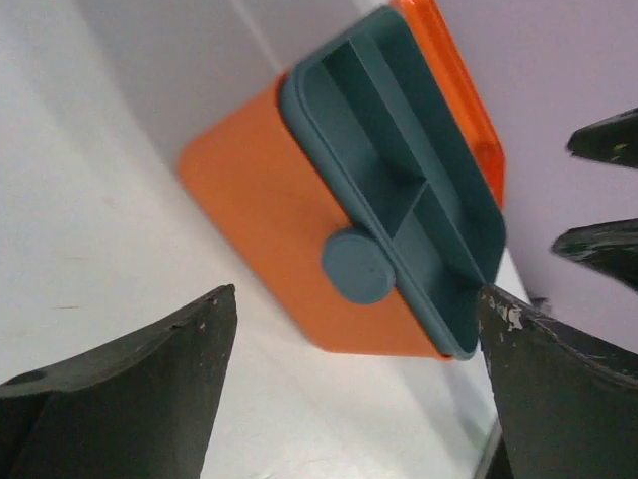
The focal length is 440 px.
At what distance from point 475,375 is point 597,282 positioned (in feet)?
0.997

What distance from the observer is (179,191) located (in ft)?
1.039

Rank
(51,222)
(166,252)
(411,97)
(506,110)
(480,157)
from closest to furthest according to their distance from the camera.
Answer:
(51,222), (166,252), (411,97), (480,157), (506,110)

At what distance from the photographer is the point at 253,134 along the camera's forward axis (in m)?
0.248

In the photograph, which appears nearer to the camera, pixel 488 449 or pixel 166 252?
pixel 166 252

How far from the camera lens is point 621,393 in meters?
0.063

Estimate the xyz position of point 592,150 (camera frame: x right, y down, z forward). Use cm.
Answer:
(13.0, -4.2, 19.6)

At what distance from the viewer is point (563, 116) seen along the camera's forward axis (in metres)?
0.580

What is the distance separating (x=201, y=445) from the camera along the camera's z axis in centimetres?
12.0

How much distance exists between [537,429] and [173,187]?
27.7cm

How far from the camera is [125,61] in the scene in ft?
1.001

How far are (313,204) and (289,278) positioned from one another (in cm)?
8.7

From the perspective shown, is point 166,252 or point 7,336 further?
point 166,252

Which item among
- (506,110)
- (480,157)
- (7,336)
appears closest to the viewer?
(7,336)

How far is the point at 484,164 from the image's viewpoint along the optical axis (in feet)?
1.611

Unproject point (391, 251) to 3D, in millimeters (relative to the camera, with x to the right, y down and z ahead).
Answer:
(41, 7, 244)

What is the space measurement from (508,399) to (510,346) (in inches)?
0.58

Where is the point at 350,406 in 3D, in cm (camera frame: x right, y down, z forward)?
(2.9, 15.1, 39.4)

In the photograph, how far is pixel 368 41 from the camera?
0.324 metres

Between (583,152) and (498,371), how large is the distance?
0.135 m

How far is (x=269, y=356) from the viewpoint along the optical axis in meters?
0.344

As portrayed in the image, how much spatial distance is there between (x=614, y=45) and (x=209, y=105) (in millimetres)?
497

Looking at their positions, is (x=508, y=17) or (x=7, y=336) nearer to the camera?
(x=7, y=336)
